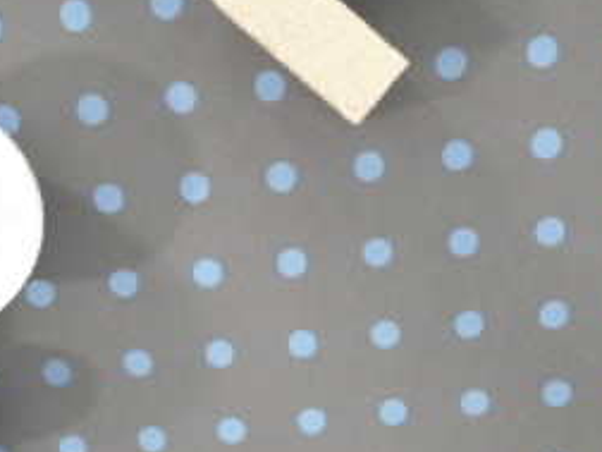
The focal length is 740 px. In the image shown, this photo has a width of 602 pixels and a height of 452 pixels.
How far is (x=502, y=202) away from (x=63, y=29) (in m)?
0.204

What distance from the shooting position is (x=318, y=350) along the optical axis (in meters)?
0.344

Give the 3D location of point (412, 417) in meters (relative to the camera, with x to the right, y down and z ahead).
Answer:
(0.053, 0.092, 0.350)

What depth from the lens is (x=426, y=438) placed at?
351 mm

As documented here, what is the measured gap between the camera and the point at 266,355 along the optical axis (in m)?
0.344

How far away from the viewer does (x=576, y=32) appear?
32.5 centimetres

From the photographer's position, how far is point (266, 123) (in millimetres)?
329

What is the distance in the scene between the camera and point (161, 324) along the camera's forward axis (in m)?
0.342

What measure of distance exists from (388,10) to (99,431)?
0.762ft

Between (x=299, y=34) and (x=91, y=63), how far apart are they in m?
0.095

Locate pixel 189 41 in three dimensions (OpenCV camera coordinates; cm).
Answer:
(-4.7, -7.7, 32.4)

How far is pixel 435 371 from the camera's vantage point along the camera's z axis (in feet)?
1.136

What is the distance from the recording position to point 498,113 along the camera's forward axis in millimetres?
329
